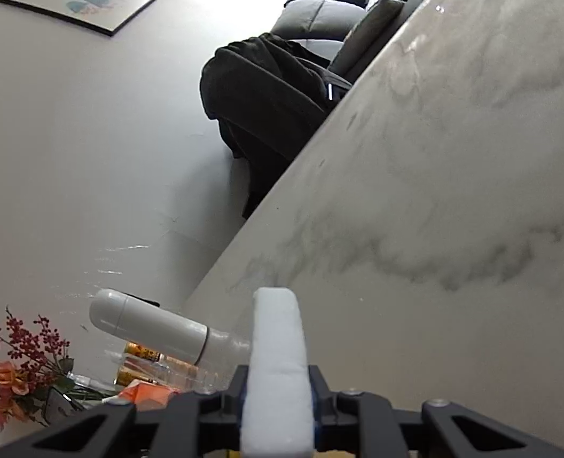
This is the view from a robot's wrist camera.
(1) Which object has the greater depth, pixel <205, 221> or pixel <464, 379>?
Solution: pixel <205, 221>
(2) Give the depth of pixel <366, 456> relative to the camera. (in centimetres) No need to be exact.
Solution: 6cm
(3) What is the depth value of pixel <154, 65> (centimetres)? No need to be exact.
Solution: 152cm
(4) I'd like the distance from the camera to pixel <526, 312>. (in centimetres) No need to be exact.
Solution: 12cm
(5) does pixel <399, 425> sit closer to the lens than pixel <91, 206> does
(yes/no)
Solution: yes
